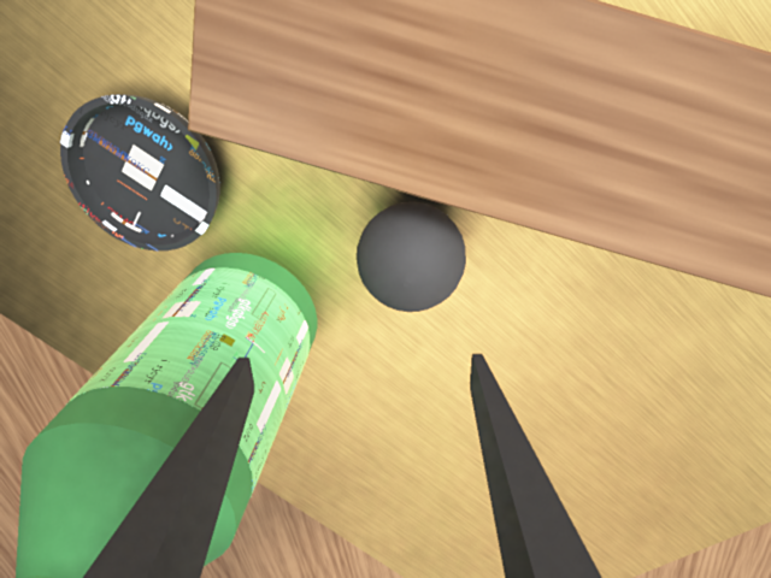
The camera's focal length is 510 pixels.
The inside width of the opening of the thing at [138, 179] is 6.0 cm.
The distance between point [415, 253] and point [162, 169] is 11.6 cm.
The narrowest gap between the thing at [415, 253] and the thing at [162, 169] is 6.2 cm.
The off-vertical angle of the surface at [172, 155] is 90°.
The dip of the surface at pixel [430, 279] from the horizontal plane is 24°.
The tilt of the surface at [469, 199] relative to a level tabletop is 0°.
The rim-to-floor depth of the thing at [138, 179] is 0.8 cm.
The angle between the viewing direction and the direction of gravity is 31°.
